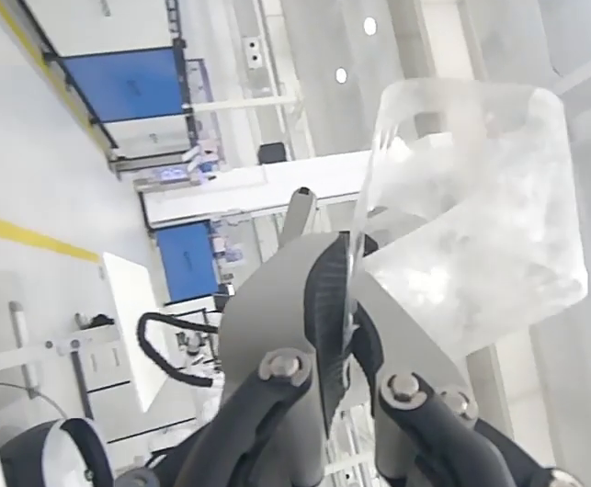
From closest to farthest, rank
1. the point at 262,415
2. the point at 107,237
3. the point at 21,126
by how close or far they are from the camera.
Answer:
the point at 262,415, the point at 21,126, the point at 107,237

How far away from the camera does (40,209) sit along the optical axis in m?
3.043

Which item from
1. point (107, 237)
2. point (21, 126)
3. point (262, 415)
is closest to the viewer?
point (262, 415)

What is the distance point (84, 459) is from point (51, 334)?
1.075 metres

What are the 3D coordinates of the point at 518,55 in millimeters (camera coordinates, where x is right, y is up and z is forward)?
(2670, 2276, 5095)

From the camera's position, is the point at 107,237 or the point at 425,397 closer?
the point at 425,397

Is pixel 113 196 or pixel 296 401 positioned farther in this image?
pixel 113 196

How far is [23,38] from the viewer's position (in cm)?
336.9

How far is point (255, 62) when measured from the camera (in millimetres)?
6945

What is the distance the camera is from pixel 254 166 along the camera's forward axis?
21.709ft

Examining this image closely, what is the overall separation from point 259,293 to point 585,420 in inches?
259.97

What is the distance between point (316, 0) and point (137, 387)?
7.304m

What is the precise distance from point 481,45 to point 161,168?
4584 mm

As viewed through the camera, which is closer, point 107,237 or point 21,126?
point 21,126

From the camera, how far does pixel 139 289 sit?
81.98 inches

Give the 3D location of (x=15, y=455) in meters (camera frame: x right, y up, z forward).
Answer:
(-1.089, -0.819, 1.726)

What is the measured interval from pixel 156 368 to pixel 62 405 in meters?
1.063

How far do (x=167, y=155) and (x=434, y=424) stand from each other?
6344 mm

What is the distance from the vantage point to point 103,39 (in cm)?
376.7

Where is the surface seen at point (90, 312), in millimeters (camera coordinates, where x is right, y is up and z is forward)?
(-1610, -548, 3587)

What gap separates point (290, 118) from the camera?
287.54 inches

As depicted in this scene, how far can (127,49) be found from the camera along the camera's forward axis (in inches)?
154.59

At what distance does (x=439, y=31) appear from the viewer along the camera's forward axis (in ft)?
17.761
